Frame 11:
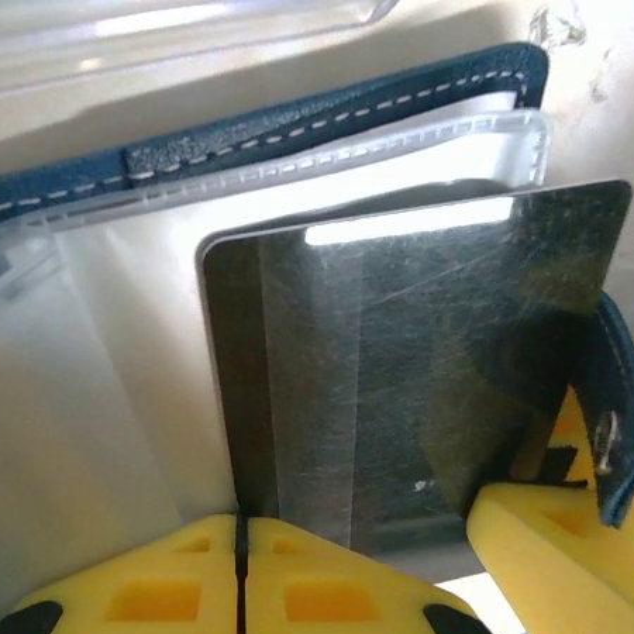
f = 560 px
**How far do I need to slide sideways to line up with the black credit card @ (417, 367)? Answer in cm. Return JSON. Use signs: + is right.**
{"right_cm": 2.5}

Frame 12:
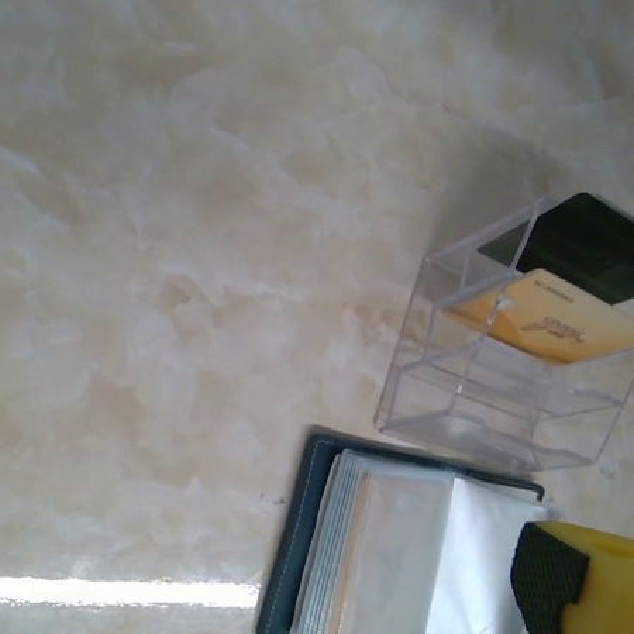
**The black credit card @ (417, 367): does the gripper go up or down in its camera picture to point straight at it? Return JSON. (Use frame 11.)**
{"estimate": "up"}

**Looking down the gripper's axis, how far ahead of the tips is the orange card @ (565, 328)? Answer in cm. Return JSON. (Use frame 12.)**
{"estimate_cm": 17.5}

